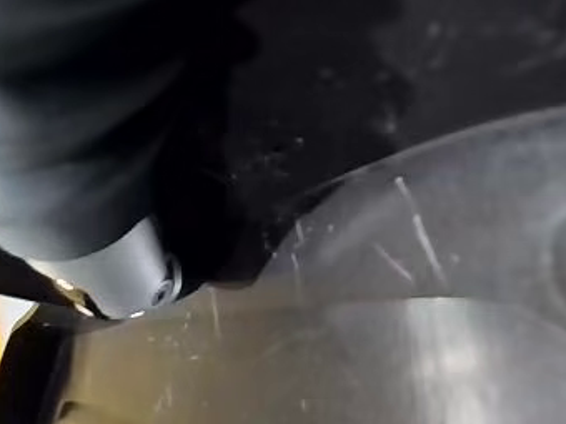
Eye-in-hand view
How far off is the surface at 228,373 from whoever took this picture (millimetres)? It's roughly 126 millimetres from the lens.
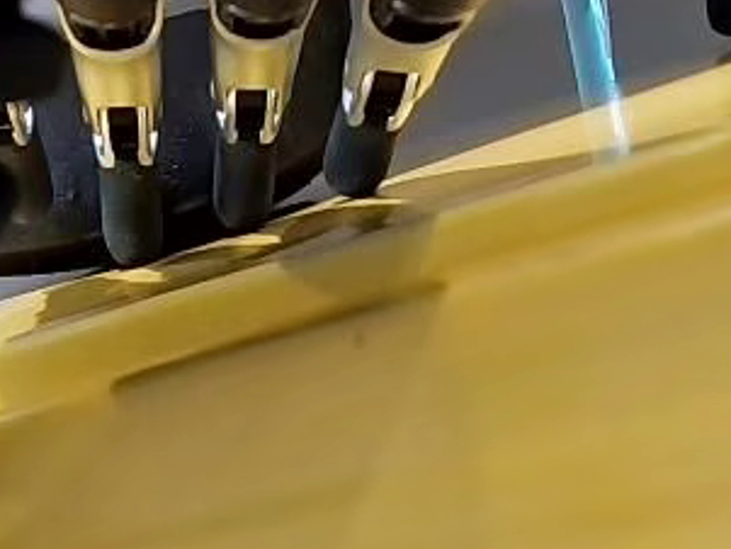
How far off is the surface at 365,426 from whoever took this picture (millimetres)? It's roughly 85 millimetres from the lens.
